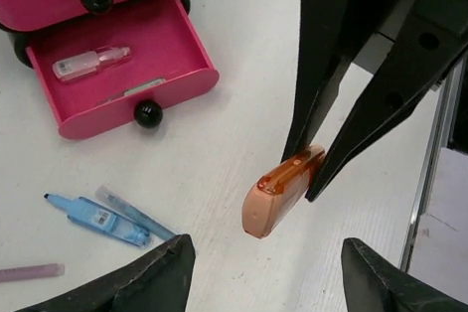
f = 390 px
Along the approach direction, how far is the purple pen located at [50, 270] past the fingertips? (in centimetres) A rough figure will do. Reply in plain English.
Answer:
Approx. 10 centimetres.
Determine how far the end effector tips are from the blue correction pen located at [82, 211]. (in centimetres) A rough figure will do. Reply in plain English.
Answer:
The gap is 31 centimetres.
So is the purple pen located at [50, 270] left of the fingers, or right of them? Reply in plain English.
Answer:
The answer is left.
